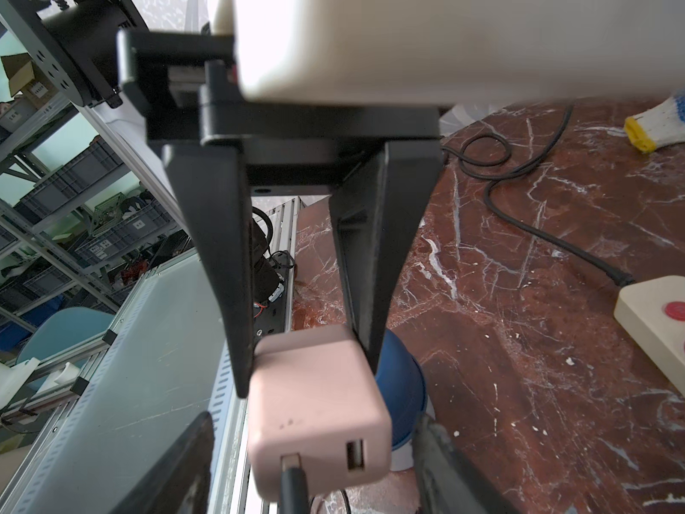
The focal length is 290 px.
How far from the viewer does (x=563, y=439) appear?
0.241 metres

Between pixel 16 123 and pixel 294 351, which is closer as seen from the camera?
pixel 294 351

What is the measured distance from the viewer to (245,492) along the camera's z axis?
297 millimetres

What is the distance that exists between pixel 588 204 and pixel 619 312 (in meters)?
0.155

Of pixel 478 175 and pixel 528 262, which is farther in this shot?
pixel 478 175

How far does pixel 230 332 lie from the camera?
3.51 inches

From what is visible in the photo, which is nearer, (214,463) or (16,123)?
(214,463)

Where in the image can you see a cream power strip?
(682,335)

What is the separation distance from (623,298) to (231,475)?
410 mm

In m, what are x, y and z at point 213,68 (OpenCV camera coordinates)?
(-0.034, -0.046, 0.073)

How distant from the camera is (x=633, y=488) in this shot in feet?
0.696

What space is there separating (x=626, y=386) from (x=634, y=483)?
0.064m

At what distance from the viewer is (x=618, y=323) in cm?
28.1

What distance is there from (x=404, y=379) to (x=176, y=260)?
2.720 ft

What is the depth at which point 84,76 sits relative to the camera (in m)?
0.244

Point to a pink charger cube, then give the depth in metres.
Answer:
(309, 400), 0.084 metres

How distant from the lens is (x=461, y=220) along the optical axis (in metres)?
0.448

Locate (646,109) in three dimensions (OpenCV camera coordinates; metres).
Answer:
(0.414, -0.190, 0.450)

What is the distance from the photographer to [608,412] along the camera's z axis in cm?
24.3
